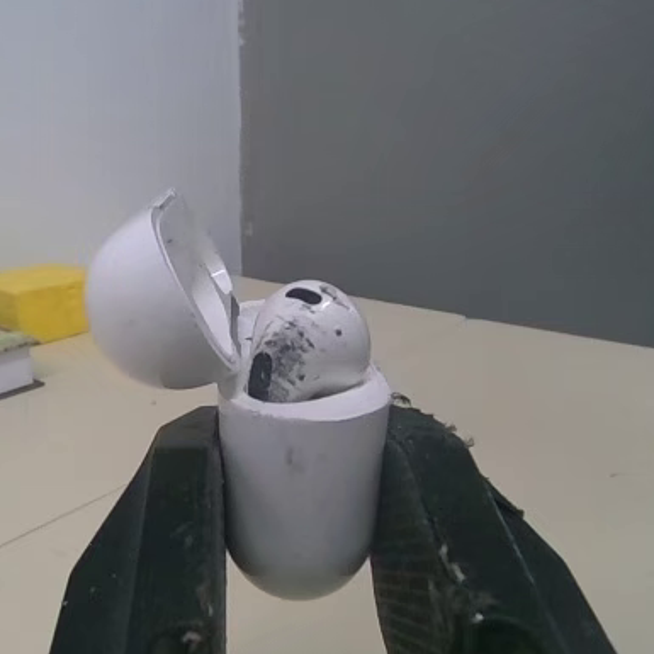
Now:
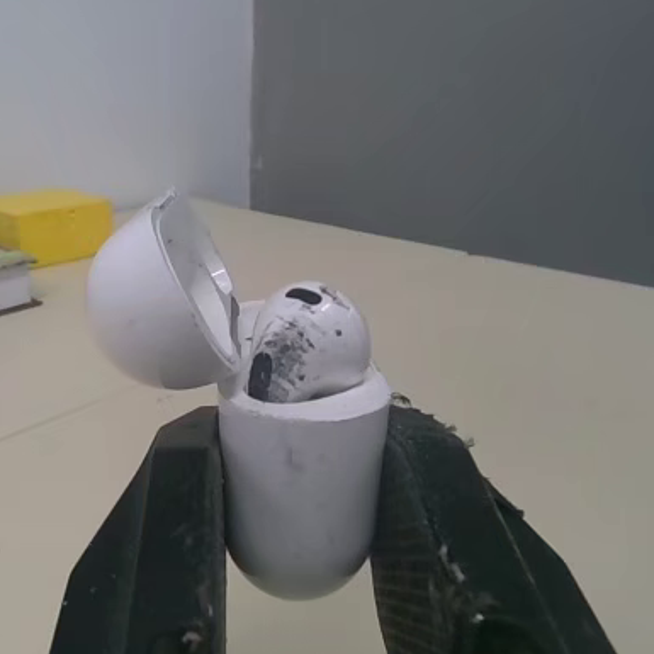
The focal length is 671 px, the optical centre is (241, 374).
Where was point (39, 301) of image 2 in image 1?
[42, 382]
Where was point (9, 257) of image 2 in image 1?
[10, 338]
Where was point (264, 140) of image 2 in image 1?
[254, 207]
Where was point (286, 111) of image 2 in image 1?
[275, 179]
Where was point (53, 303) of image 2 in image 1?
[56, 384]
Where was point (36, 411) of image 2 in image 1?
[47, 507]
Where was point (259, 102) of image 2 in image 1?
[248, 171]
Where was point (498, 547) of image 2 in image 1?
on the gripper
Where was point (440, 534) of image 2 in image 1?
on the gripper
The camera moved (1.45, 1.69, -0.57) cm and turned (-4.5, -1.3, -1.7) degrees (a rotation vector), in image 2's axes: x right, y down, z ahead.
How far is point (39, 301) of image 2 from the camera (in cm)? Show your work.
Same point in image 1: (42, 382)
Lens distortion: small
Without the rotation = (42, 382) rotated by (4.5, 1.3, 1.7) degrees = (59, 324)
Shift in y = 324 − 301 = 23 px
Pixels from centre = 324 − 374 = -50 px
Depth = (focal length × move down − pixels from centre × move ahead) / shift = (671 × 1.69 − (-50) × (-0.57)) / 23 = (1133.99 − 28.5) / 23 = 1105.49 / 23 = 48.1 cm
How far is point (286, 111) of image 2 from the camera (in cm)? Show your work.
Same point in image 1: (275, 179)
Lens distortion: small
Without the rotation = (275, 179) rotated by (4.5, 1.3, 1.7) degrees = (298, 121)
Shift in x = 298 − 286 = 12 px
Pixels from centre = 298 − 241 = 57 px
Depth = (focal length × move right − pixels from centre × move ahead) / shift = (671 × 1.45 − 57 × (-0.57)) / 12 = (972.95 − (-32.49)) / 12 = 1005.44 / 12 = 83.8 cm
